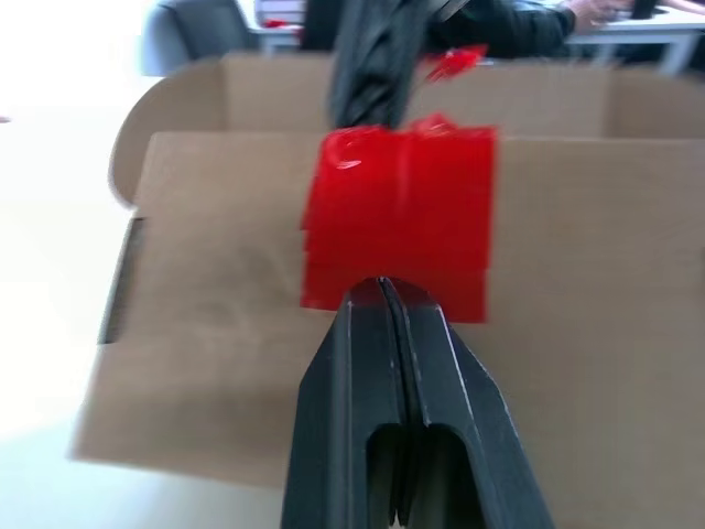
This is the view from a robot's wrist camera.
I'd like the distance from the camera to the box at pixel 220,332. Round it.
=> ~11 cm
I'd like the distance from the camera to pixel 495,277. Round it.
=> ~10 cm
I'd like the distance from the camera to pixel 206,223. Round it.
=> ~12 cm
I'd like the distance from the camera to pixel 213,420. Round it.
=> ~10 cm
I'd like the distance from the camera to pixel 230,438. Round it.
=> ~10 cm
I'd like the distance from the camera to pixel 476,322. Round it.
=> ~10 cm
